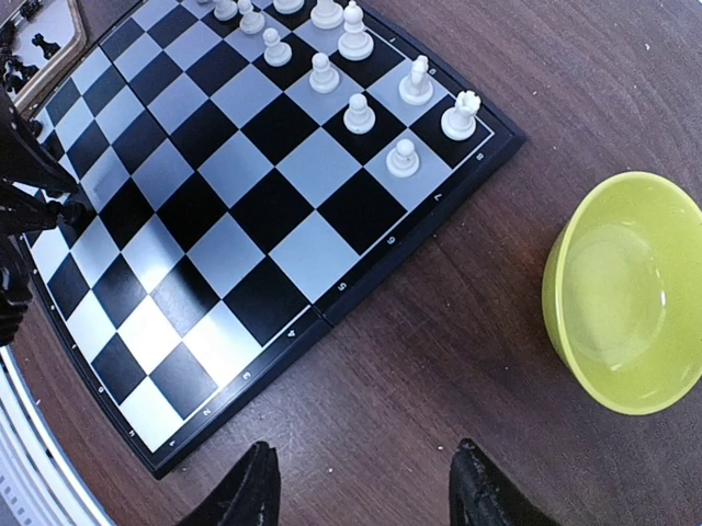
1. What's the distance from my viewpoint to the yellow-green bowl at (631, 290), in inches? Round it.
about 7 inches
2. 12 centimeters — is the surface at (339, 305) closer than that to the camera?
no
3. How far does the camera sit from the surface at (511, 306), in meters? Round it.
about 0.19 meters
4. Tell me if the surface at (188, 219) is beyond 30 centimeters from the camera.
no
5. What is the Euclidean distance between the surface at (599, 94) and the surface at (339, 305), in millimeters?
about 216 millimeters
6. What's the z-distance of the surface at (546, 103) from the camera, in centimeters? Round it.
about 20 centimeters
